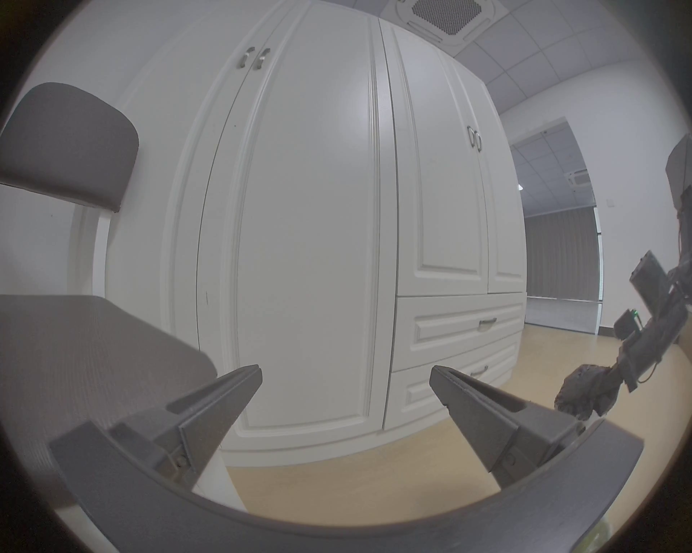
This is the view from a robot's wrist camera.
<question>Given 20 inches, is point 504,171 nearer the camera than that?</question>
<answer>no</answer>
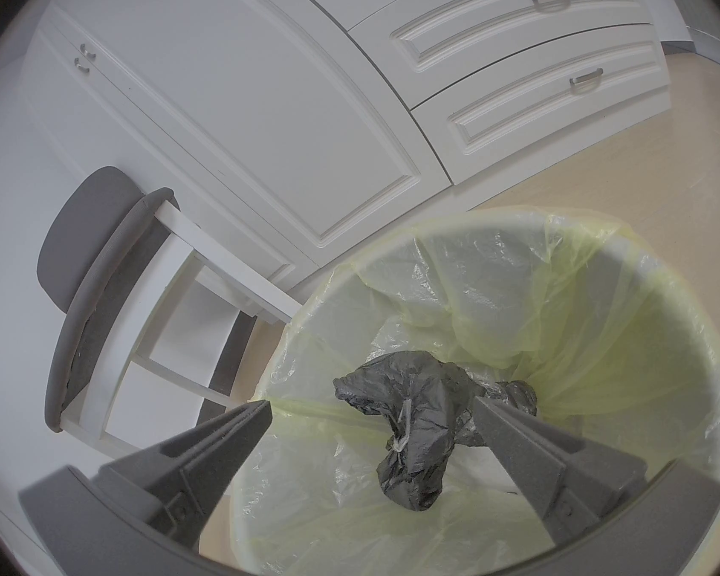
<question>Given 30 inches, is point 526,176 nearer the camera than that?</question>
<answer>yes</answer>
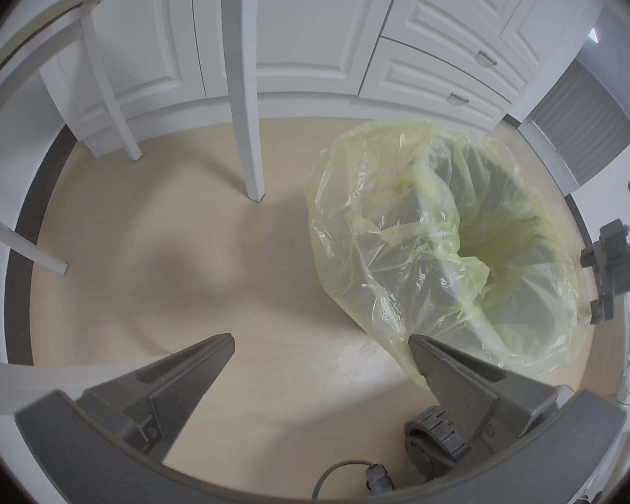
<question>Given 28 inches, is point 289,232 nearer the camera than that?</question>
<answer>yes</answer>
